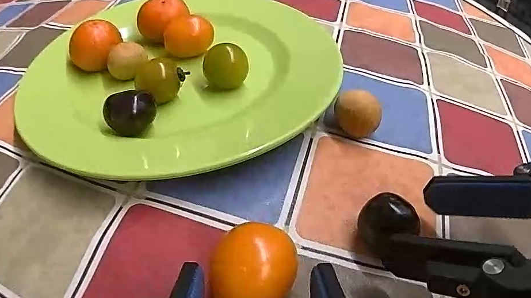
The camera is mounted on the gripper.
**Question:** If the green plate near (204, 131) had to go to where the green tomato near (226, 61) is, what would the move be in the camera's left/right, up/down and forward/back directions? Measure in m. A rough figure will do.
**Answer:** Right: 0.01 m, up: 0.04 m, forward: 0.02 m

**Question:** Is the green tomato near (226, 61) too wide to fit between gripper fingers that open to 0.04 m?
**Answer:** No

